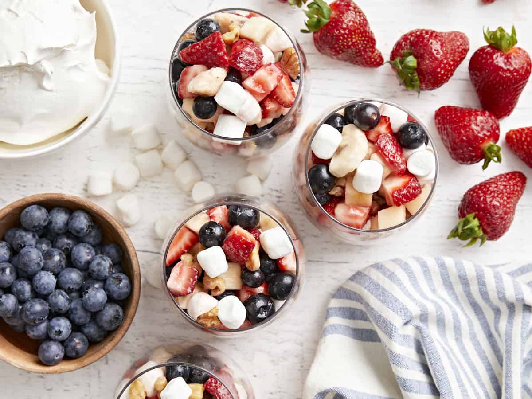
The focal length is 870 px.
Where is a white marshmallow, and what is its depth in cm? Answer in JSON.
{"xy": [326, 141], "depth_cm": 43.5}
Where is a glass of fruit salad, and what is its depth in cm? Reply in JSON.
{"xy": [237, 83], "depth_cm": 43.1}
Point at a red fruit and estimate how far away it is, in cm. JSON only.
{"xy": [428, 58], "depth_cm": 47.7}
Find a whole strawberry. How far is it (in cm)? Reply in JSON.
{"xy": [489, 208], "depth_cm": 48.1}
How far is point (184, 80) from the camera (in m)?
0.435
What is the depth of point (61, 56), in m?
0.429
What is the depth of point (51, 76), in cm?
42.8
